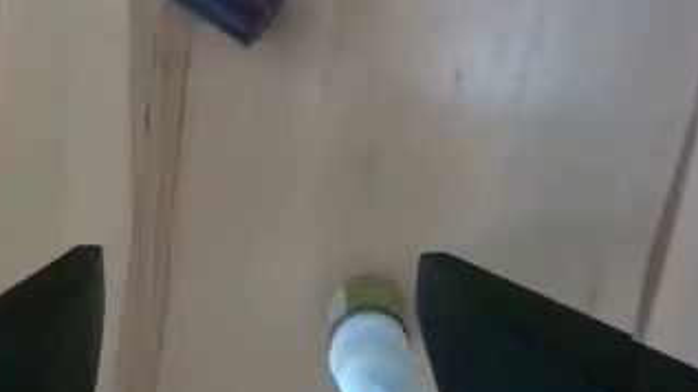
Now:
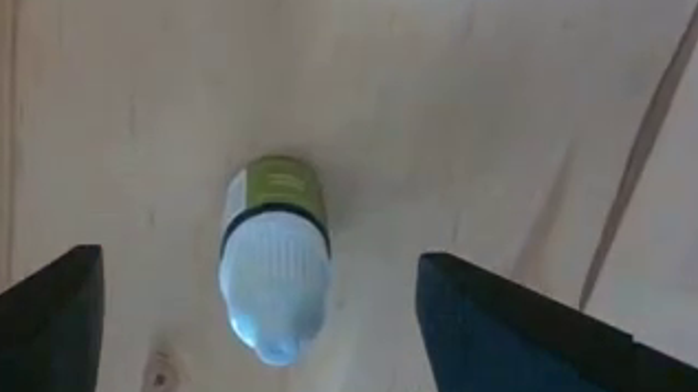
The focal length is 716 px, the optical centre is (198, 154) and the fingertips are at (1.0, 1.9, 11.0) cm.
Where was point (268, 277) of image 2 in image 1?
[363, 358]
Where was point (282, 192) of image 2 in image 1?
[372, 298]
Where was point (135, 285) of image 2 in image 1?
[253, 379]
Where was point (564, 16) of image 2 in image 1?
[575, 174]
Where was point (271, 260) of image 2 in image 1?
[365, 346]
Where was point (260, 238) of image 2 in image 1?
[356, 332]
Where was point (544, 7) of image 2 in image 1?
[559, 168]
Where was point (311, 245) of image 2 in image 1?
[396, 336]
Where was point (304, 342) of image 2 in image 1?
out of view
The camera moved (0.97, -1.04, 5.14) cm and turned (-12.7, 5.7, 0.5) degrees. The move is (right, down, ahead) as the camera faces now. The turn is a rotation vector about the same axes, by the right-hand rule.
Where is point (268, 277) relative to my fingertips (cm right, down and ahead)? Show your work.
Same point in image 1: (363, 358)
Lens distortion: small
Corrected for the turn = (363, 358) rotated by (12.7, -5.7, -0.5) degrees = (286, 191)
Disparity in y = 191 - 277 = -86 px
Pixels from centre = 191 - 154 = 37 px
Depth = (focal length * move down - pixels from centre * move ahead) / disparity = (716 * (-1.04) - 37 * 5.14) / (-86) = (-744.64 - 190.18) / (-86) = -934.82 / (-86) = 10.9 cm
Right of the camera = (x - centre x) * depth / focal length = (268 - 198) * 10.9 / 716 = 1.1 cm
Down from the camera = (y - centre y) * depth / focal length = (277 - 154) * 10.9 / 716 = 1.9 cm
From the fingertips = (right, down, depth) - fingertips = (1.1, 1.9, 10.9) - (1.0, 1.9, 11.0) = (0.1, 0.0, -0.1) cm
Would closing now pinch that exact spot? yes
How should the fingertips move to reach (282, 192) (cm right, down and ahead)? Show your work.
Same point in image 1: (372, 298)
Lens distortion: small
Corrected for the turn = (372, 298) rotated by (12.7, -5.7, -0.5) degrees = (296, 135)
Disparity in y = 135 - 192 = -57 px
Pixels from centre = 135 - 154 = -19 px
Depth = (focal length * move down - pixels from centre * move ahead) / disparity = (716 * (-1.04) - (-19) * 5.14) / (-57) = (-744.64 - (-97.66)) / (-57) = -646.98 / (-57) = 11.4 cm
Right of the camera = (x - centre x) * depth / focal length = (282 - 198) * 11.4 / 716 = 1.3 cm
Down from the camera = (y - centre y) * depth / focal length = (192 - 154) * 11.4 / 716 = 0.6 cm
From the fingertips = (right, down, depth) - fingertips = (1.3, 0.6, 11.4) - (1.0, 1.9, 11.0) = (0.3, -1.3, 0.4) cm
Would closing now pinch that exact spot? maybe
